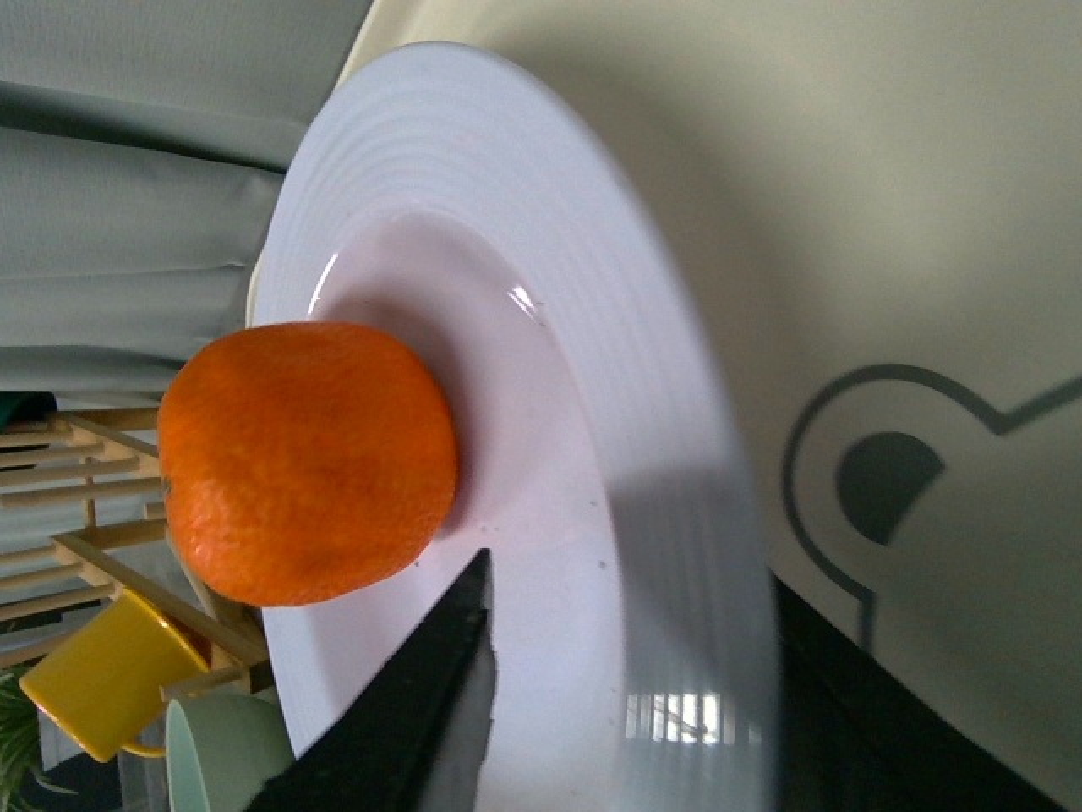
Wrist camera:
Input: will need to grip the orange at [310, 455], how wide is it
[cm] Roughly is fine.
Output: 7 centimetres
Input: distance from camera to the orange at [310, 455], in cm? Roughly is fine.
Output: 14 centimetres
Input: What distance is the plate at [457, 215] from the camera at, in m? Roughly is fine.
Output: 0.14 metres
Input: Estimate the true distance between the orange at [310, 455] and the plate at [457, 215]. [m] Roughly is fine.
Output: 0.06 metres
